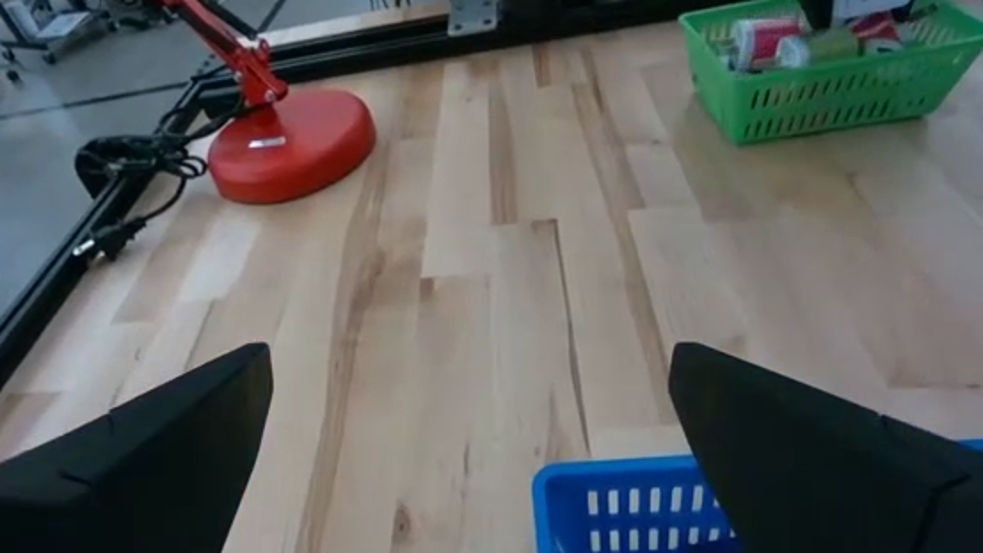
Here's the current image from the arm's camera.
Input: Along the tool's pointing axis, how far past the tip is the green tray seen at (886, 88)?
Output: 0.272 m
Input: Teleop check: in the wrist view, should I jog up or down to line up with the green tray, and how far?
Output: Up 0.037 m
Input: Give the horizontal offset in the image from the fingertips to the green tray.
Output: Right 0.275 m
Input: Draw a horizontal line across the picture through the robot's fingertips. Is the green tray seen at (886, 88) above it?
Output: Yes
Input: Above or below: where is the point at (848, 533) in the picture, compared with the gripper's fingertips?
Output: Below
